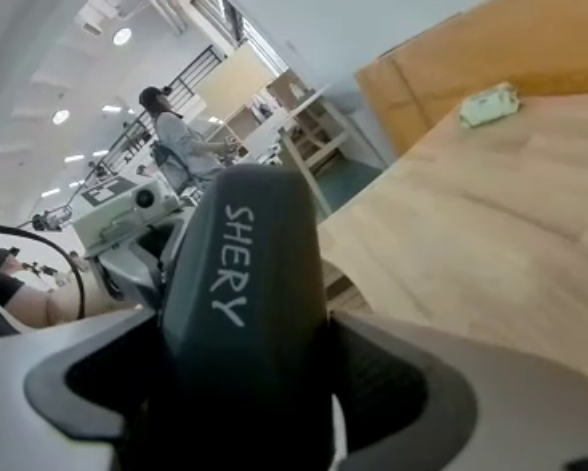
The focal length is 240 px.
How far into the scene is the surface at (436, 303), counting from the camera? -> About 369 millimeters.
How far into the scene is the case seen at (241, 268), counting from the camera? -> About 93 millimeters.
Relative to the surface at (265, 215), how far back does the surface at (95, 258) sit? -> About 60 millimeters.
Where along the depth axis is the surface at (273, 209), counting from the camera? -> About 103 millimeters.
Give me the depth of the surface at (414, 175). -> About 641 millimeters.
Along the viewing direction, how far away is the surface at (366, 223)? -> About 642 millimeters.
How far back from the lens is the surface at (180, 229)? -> About 174 millimeters.
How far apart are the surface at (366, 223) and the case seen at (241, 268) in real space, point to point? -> About 589 millimeters.
